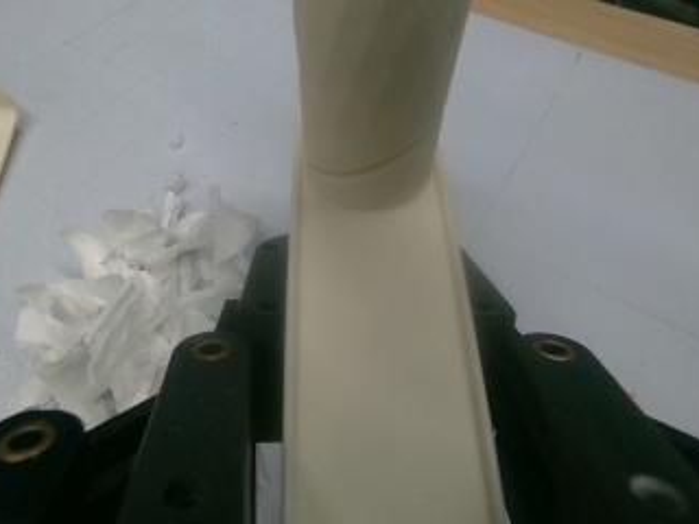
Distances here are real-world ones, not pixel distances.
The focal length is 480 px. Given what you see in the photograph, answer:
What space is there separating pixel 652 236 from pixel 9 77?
0.307 metres

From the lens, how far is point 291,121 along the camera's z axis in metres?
0.221

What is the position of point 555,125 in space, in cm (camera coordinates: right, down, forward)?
(9.6, -6.4, 22.9)

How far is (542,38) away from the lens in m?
0.270

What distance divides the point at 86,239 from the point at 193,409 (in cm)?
12.9

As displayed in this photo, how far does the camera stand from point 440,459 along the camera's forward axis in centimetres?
6.5

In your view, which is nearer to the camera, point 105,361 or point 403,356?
point 403,356

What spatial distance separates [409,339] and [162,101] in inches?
7.88

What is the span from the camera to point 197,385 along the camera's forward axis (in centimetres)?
6.4

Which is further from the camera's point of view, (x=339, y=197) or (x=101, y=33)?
(x=101, y=33)

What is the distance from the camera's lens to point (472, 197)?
0.200 meters

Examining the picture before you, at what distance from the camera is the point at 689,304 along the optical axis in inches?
6.98

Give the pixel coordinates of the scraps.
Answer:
(129, 295)

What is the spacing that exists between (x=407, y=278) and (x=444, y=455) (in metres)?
0.032

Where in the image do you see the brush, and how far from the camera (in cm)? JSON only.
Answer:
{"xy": [378, 328], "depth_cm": 7.9}

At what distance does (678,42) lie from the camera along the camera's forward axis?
30.4cm

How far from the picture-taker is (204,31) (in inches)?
10.26

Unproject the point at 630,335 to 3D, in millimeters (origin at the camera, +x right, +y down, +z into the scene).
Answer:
(96, 25, 169)

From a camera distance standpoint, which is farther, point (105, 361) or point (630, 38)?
point (630, 38)
